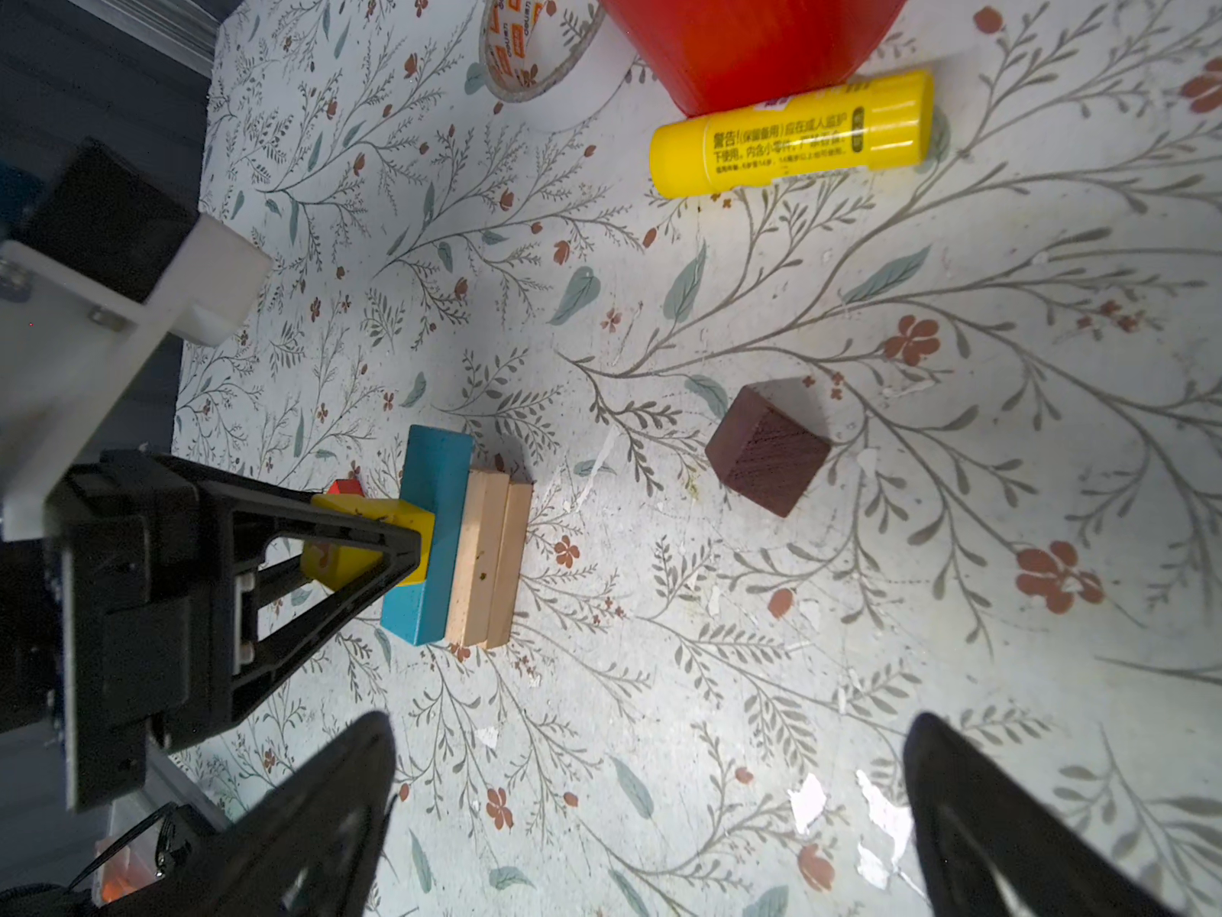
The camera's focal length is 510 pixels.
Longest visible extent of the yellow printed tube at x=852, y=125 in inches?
3.8

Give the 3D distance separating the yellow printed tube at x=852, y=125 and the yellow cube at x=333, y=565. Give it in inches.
9.1

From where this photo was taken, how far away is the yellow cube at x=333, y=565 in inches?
7.7

